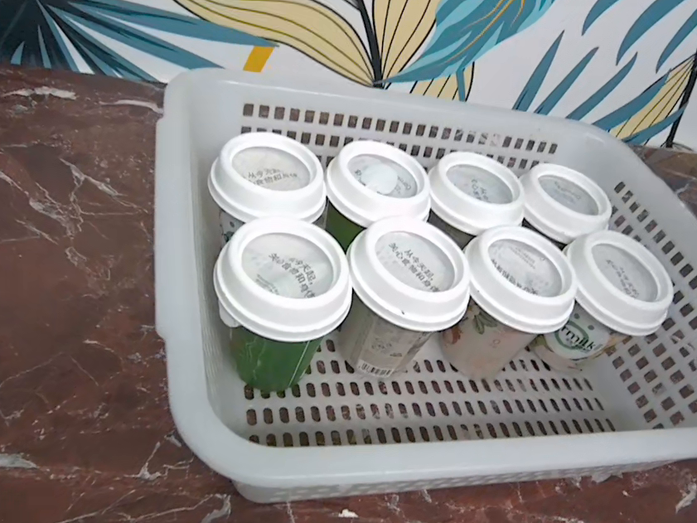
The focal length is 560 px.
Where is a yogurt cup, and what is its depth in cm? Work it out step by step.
Location: (410, 267)
Opposite edges: (397, 372), (414, 219)
Span in pixels = sqrt((414 - 397)**2 + (372 - 219)**2) = 154 px
Real span ~ 8.9 cm
Depth = focal length * real span / span in pixels = 560 * 8.9 / 154 = 32.4 cm
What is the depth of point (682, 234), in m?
0.380
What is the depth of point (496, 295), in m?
0.322
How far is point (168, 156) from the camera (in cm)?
28.7
